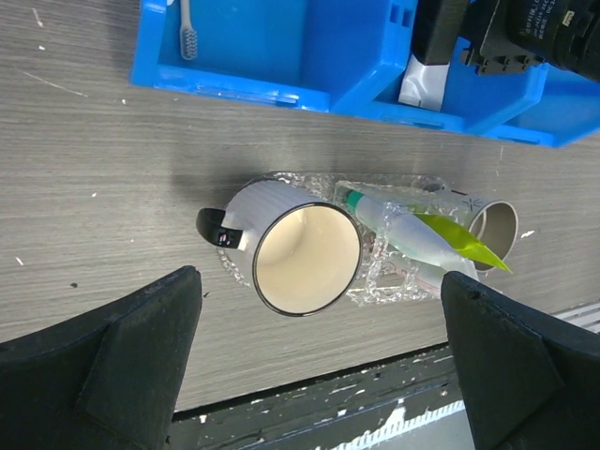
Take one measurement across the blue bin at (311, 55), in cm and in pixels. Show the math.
Physical span: about 17.0 cm
Edges: (135, 57), (408, 57)
Apparent span = 408 - 135 = 273 px
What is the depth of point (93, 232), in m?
0.309
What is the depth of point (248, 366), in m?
0.417
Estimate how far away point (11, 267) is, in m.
0.290
